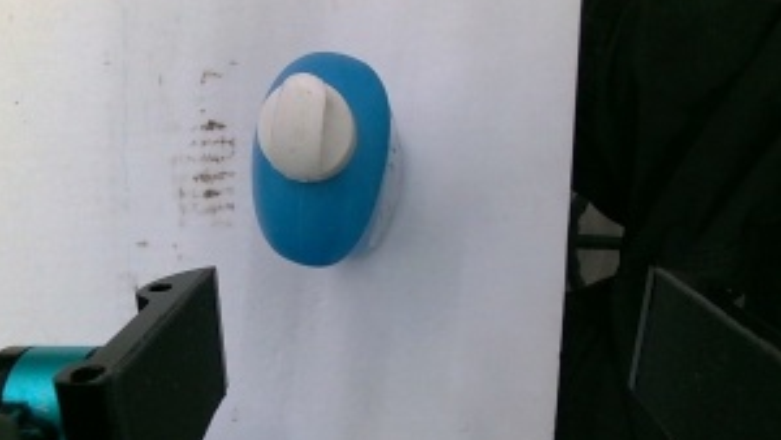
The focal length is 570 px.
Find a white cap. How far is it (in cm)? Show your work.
Pixel: (305, 121)
Opposite edges: (270, 94), (341, 166)
Apparent size = sqrt((341 - 270)^2 + (166 - 94)^2) = 101 px
Physical size ≈ 3.4 cm
Depth = focal length * physical size / apparent size = 570 * 3.4 / 101 = 19.2 cm
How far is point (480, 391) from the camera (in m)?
0.386
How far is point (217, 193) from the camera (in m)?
0.386
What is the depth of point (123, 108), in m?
0.386
